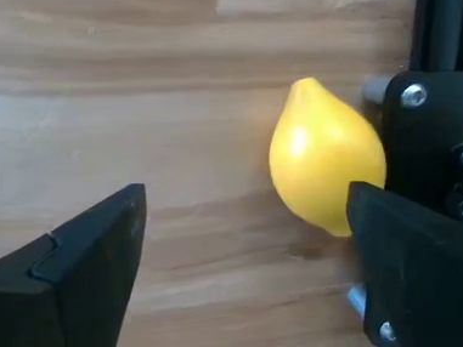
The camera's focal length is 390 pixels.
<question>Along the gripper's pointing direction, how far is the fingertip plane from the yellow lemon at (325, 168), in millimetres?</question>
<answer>36 mm more.</answer>
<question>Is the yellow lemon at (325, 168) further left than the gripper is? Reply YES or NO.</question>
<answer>NO</answer>
